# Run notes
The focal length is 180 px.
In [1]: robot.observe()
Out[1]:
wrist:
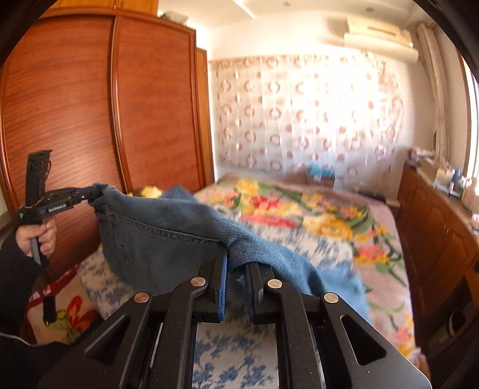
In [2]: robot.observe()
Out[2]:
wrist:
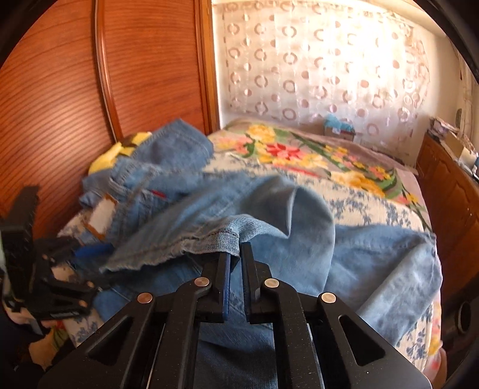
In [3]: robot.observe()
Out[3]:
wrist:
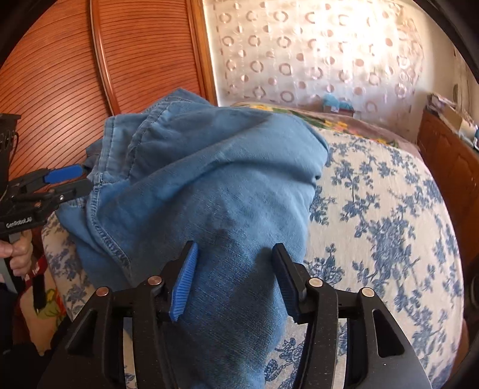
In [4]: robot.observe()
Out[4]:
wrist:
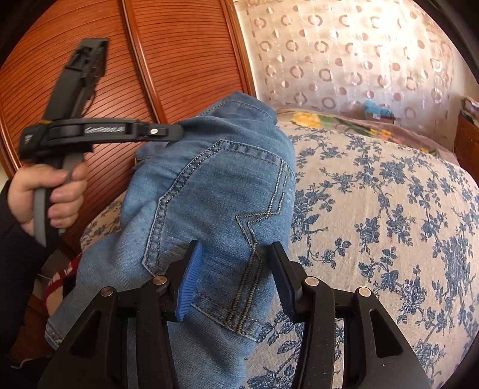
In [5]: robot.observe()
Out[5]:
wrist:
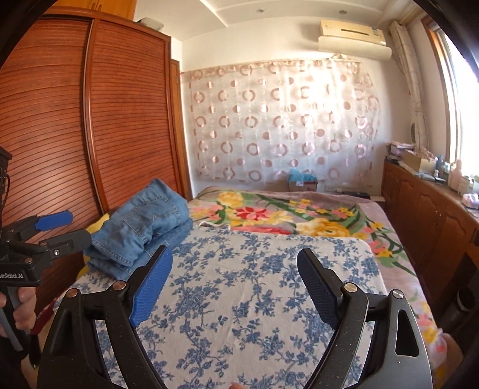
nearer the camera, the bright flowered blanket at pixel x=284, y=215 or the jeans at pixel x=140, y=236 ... jeans
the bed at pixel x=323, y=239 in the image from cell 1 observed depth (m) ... 0.47
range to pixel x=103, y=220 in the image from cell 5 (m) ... 0.69
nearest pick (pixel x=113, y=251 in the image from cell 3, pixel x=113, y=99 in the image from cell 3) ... pixel x=113, y=251 in the image from cell 3
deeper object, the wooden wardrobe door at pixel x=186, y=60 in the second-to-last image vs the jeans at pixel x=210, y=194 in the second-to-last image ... wooden wardrobe door
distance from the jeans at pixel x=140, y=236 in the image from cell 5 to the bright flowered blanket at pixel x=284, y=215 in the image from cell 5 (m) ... 0.94
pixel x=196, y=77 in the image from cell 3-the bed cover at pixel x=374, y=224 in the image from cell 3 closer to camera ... bed cover at pixel x=374, y=224 in the image from cell 3
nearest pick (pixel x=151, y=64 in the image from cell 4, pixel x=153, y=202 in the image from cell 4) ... pixel x=153, y=202 in the image from cell 4
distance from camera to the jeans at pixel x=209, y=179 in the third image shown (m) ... 0.14
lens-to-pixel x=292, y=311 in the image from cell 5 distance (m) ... 0.25
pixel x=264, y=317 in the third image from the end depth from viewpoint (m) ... 0.09
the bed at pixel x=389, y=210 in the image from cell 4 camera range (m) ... 0.16
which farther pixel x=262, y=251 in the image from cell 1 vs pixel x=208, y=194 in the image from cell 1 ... pixel x=208, y=194 in the image from cell 1
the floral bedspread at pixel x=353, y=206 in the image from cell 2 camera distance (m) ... 0.29
